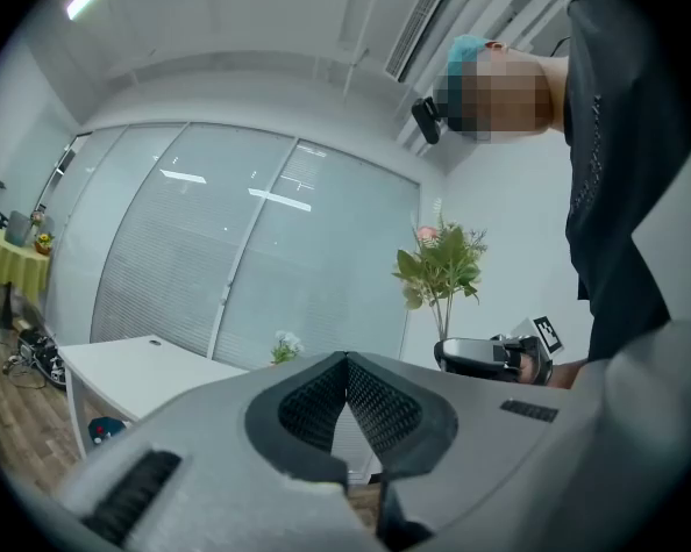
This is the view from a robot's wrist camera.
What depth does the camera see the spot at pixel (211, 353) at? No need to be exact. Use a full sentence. The image puts the spot at pixel (211, 353) at a depth of 779 millimetres.
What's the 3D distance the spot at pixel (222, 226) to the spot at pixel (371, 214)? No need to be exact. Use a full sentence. The direct distance between the spot at pixel (222, 226) and the spot at pixel (371, 214) works out to 981 millimetres.
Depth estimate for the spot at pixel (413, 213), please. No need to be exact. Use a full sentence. From the viewpoint of this photo, the spot at pixel (413, 213) is 1285 millimetres away.
